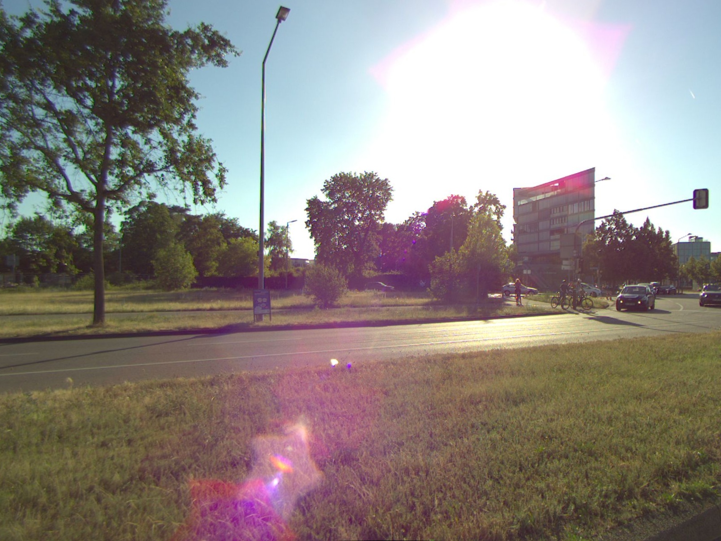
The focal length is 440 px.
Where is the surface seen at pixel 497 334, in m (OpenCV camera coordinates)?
(3.74, 1.67, 11.87)

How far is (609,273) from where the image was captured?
6922cm

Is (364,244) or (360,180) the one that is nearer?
(360,180)

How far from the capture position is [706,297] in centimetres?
2865

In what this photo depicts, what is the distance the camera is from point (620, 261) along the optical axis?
67.4m

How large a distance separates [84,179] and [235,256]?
60.5 metres

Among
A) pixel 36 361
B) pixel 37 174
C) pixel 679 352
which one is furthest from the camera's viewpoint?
pixel 37 174

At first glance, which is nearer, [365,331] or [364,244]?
[365,331]

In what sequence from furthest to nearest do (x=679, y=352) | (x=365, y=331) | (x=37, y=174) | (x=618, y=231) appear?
(x=618, y=231) → (x=37, y=174) → (x=365, y=331) → (x=679, y=352)

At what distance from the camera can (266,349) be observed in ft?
31.6

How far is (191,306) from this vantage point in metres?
22.0

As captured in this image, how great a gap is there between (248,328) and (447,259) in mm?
19196

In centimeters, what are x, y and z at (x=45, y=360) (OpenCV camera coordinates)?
(-572, 158, 852)

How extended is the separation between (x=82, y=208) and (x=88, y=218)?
1370 mm

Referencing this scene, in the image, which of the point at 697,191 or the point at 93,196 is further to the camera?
the point at 697,191

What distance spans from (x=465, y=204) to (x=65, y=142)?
204 ft

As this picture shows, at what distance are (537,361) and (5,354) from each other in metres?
10.2

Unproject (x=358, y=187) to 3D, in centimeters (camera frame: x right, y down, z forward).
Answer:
(-26, -1307, 7287)

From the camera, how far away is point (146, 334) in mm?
13094

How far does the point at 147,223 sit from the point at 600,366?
87.8 m

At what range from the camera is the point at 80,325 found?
13.8m

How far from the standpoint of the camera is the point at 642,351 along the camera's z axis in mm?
7157

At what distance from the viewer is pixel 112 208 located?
55.0 feet
